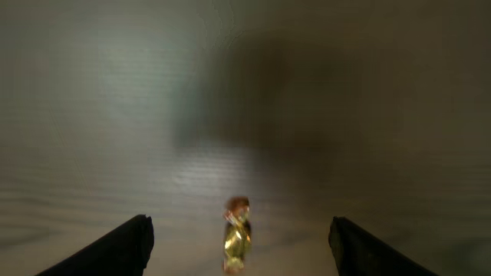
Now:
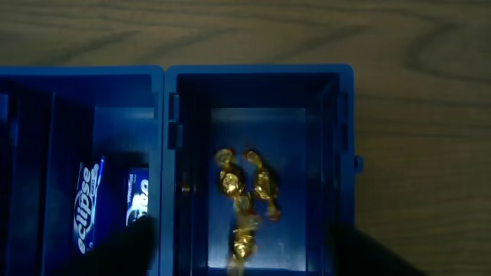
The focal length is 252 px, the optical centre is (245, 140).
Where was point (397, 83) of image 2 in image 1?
out of view
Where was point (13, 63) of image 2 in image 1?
out of view
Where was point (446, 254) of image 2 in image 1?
out of view
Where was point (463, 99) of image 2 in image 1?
out of view
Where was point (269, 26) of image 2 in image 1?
out of view
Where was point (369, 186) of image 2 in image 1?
out of view
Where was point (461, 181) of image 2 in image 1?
out of view
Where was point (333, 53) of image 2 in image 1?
out of view
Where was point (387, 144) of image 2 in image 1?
out of view
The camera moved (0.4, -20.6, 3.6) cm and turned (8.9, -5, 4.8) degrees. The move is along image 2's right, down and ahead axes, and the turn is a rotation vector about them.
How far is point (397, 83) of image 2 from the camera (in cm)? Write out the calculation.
In image 1: out of view, so can't triangulate
Depth by eye ≈ 20.7 cm
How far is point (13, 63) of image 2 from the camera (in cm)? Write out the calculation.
In image 1: out of view, so can't triangulate
Depth by eye ≈ 22.0 cm
